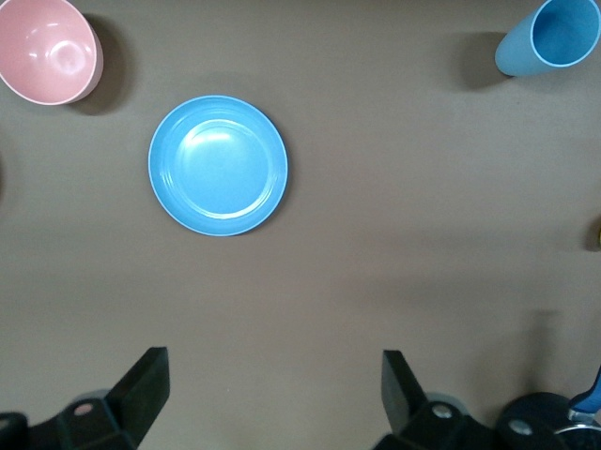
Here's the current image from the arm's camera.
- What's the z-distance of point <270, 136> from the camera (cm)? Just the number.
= 52.0
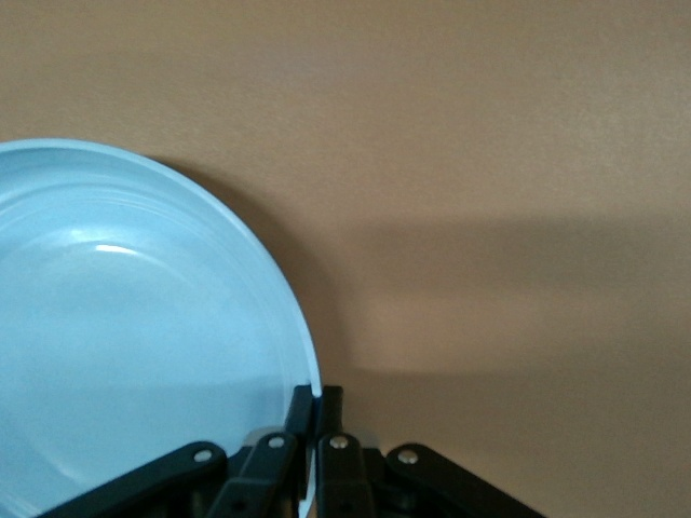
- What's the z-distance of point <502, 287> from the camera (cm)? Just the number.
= 17.1
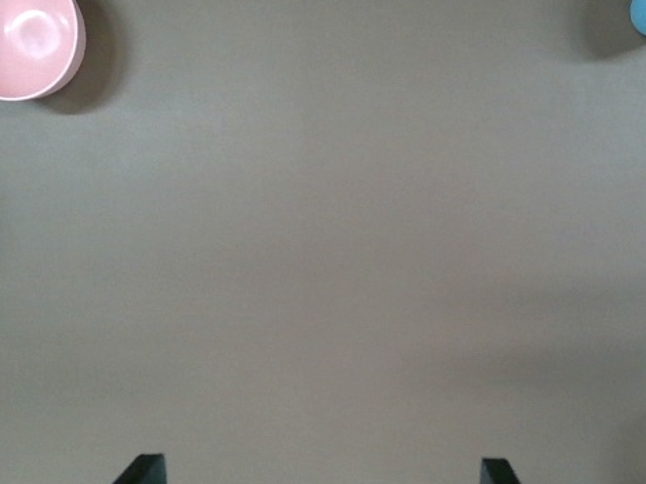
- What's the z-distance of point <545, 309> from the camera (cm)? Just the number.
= 57.0
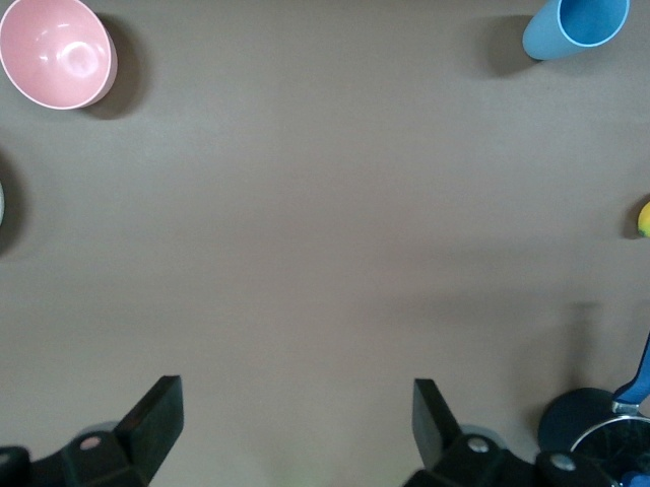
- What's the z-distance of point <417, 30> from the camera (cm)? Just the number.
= 52.9
